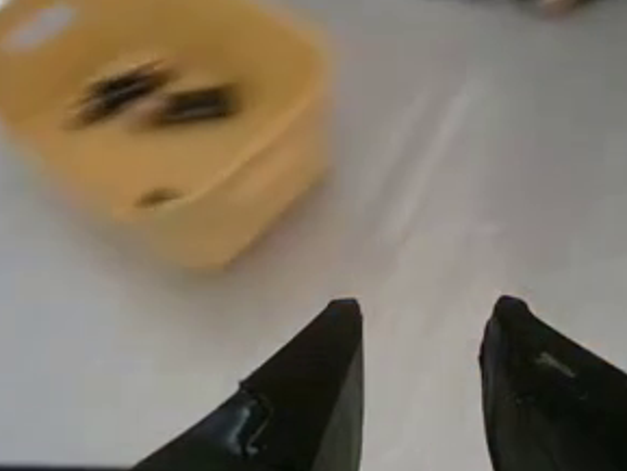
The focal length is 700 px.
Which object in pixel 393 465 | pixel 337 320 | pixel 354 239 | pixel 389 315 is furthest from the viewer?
pixel 354 239

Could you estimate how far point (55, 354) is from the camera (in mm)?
278

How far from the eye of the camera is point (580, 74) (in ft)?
1.064

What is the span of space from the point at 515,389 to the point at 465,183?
22.2 cm

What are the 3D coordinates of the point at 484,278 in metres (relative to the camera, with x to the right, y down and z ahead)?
(0.067, 0.017, 0.272)

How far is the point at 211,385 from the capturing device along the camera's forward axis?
10.32 inches

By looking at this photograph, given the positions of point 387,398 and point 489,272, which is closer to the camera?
point 387,398

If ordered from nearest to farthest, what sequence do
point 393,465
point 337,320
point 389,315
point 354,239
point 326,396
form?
1. point 326,396
2. point 337,320
3. point 393,465
4. point 389,315
5. point 354,239

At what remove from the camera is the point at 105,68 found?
1.157 feet

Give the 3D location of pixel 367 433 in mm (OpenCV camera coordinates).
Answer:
(19, 68, 244)

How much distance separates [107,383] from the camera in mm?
268

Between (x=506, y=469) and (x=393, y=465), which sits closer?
(x=506, y=469)

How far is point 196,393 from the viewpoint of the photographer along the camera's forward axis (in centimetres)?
26.1

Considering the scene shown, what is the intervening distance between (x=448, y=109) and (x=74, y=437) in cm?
20.8

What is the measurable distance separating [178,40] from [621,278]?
231 millimetres

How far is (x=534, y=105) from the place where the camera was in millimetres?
318

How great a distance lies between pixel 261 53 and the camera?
302 mm

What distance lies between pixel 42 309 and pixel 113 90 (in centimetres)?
11.3

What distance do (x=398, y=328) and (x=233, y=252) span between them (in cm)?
7.1

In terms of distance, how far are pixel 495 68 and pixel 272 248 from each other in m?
0.142

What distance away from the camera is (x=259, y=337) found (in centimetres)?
27.0

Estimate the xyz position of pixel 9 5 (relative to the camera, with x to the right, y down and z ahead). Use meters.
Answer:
(-0.132, -0.101, 0.306)
